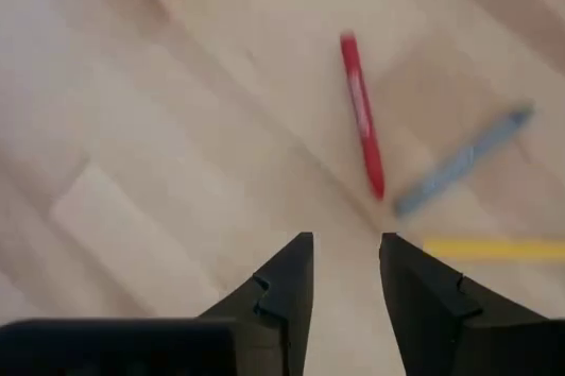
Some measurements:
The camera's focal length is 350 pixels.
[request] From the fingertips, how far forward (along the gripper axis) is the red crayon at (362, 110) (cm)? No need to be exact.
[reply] approx. 9 centimetres
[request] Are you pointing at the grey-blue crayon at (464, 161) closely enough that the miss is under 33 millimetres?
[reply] no
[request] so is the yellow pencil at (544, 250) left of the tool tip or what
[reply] no
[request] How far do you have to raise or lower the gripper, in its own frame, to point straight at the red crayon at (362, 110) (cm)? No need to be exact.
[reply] up by 3 centimetres
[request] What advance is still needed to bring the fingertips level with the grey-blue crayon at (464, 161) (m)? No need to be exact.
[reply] approx. 0.08 metres
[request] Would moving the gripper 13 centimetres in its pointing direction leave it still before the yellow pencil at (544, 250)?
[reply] no
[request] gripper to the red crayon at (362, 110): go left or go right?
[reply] right
